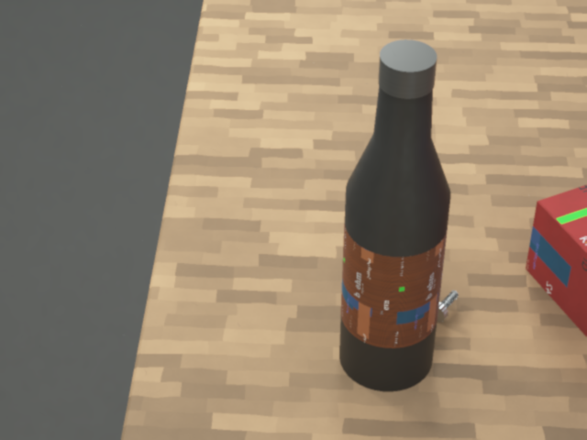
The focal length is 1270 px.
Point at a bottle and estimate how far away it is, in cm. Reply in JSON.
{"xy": [395, 231], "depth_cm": 70.4}
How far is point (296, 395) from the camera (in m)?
0.790
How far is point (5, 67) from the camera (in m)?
2.544
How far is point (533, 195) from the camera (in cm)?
93.6
